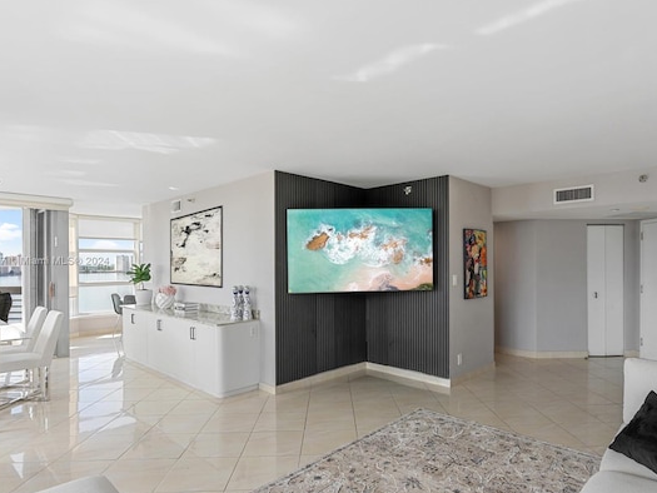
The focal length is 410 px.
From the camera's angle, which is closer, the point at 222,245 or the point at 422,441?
the point at 422,441

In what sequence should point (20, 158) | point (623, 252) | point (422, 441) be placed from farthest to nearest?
1. point (623, 252)
2. point (20, 158)
3. point (422, 441)

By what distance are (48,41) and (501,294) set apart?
601 centimetres

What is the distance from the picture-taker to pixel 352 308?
5.19m

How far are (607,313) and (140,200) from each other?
7.20 metres

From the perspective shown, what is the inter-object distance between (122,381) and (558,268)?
6015 millimetres

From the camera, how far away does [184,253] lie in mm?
5792

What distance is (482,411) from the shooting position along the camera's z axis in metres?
3.75

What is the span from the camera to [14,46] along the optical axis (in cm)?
196

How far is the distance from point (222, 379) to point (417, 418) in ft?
6.60

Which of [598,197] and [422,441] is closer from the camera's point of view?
[422,441]

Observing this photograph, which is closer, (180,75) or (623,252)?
(180,75)

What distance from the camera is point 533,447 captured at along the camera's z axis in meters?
2.93

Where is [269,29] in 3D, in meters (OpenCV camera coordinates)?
(-0.24, -0.92, 1.78)

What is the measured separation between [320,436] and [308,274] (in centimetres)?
171

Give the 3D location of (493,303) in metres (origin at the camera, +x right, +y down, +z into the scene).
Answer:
(2.37, 0.82, 5.69)

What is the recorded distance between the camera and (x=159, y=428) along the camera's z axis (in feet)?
11.5

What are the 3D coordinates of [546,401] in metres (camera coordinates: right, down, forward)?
(2.21, 1.57, 3.97)

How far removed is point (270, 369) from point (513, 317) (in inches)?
149

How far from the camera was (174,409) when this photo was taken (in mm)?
3981

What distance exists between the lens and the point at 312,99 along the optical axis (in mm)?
2505

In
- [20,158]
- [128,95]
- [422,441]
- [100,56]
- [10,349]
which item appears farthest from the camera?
[10,349]

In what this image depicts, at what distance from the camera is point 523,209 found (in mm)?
4928
